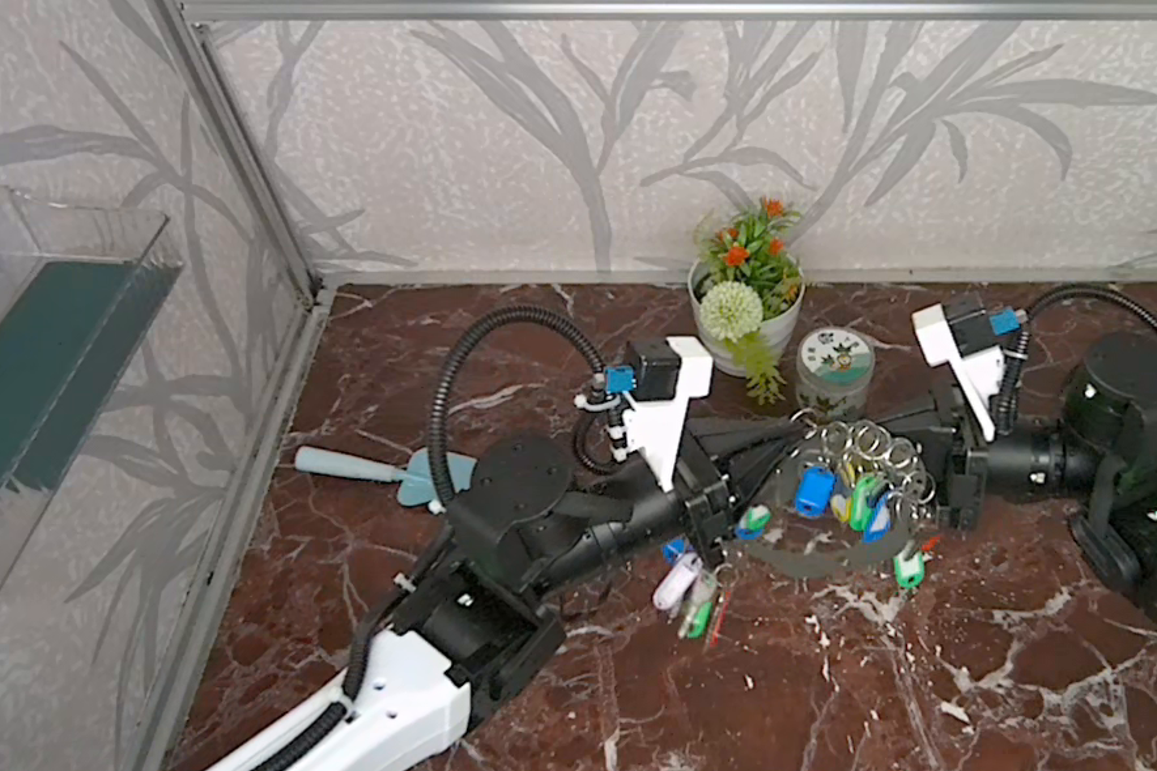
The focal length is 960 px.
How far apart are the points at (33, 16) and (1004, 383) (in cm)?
83.9
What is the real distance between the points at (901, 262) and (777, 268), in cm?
28.2
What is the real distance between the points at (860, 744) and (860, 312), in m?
0.538
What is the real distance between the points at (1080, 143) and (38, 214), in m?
1.055
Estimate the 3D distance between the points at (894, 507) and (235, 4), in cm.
81.2
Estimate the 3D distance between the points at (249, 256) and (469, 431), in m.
0.359
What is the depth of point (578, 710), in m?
0.889
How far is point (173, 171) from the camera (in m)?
1.012
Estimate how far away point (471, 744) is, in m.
0.864
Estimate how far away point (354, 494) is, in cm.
103.8
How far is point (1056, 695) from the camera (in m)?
0.893
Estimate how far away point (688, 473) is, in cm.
60.0
